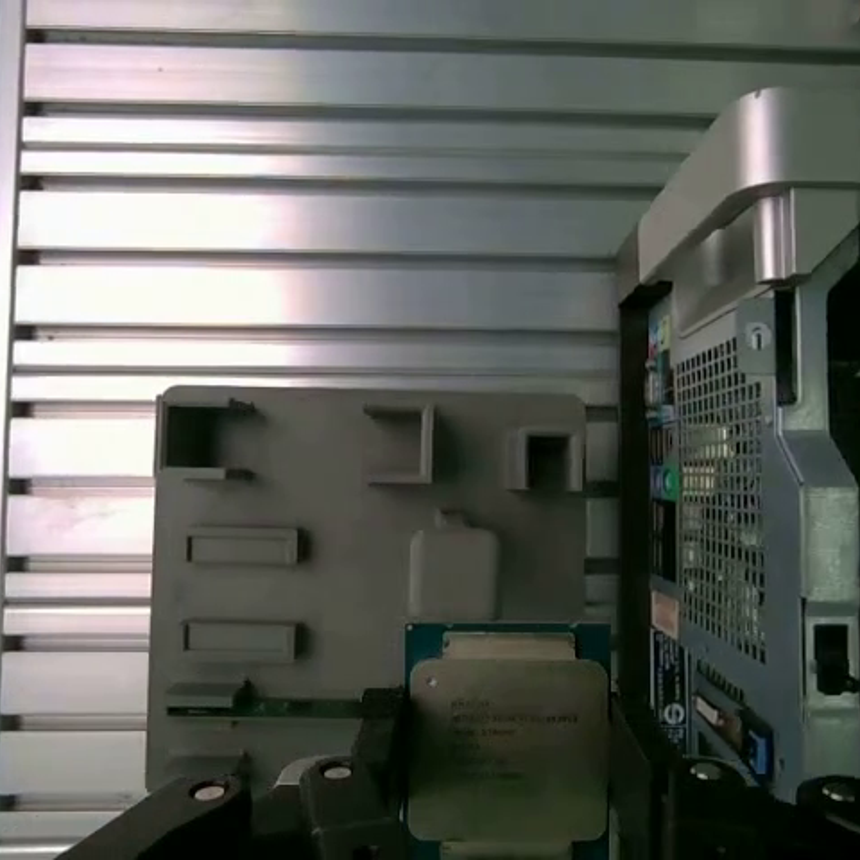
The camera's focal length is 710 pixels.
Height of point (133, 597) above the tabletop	0.0 inches
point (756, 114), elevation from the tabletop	6.6 inches
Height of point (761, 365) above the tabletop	5.9 inches
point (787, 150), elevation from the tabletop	6.7 inches
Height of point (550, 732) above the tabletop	8.6 inches
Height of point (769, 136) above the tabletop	6.7 inches
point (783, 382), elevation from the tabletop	6.1 inches
